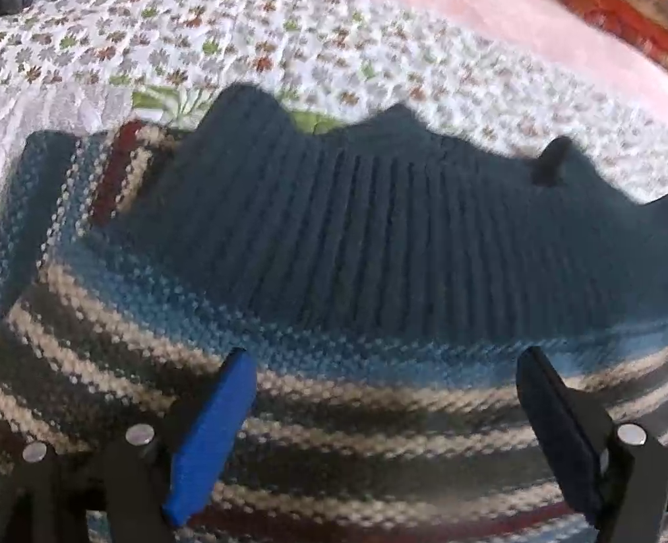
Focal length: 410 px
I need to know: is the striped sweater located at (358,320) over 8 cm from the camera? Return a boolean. True
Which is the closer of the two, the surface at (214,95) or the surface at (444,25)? The surface at (214,95)
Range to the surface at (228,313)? 13.9 cm
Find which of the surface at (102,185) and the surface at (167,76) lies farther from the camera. The surface at (167,76)
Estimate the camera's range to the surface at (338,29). 25.0 cm
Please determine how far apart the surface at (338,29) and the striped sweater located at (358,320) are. 21.3 cm
